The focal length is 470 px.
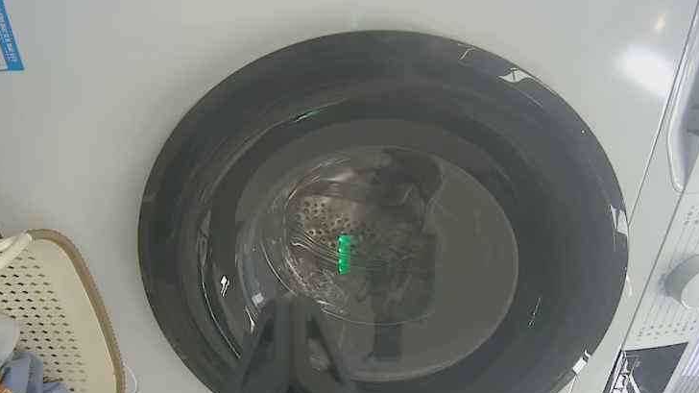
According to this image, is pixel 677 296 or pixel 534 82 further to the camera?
pixel 677 296

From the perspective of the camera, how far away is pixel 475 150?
0.421 m

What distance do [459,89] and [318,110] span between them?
0.371 feet

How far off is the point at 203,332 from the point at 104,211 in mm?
166

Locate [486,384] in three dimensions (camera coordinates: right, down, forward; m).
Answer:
(0.145, 0.200, 0.513)

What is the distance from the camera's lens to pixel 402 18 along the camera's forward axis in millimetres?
385

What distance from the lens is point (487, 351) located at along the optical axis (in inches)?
19.96

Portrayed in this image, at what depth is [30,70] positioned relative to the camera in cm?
41.5

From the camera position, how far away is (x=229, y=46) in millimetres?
396

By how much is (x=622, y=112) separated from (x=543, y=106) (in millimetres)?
77

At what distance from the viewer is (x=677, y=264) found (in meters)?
0.470

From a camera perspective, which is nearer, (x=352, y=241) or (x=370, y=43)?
(x=370, y=43)

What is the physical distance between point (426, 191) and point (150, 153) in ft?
0.883

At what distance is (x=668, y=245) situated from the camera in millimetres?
459

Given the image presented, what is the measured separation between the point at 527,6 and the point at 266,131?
0.223 metres

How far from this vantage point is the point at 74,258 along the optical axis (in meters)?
0.484

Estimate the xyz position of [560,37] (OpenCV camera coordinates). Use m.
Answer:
(0.157, -0.119, 0.379)

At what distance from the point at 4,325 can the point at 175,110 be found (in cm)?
32.1

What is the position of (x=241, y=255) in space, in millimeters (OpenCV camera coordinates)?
(-115, 62, 497)

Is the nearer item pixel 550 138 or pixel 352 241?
pixel 550 138

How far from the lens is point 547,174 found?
1.340ft
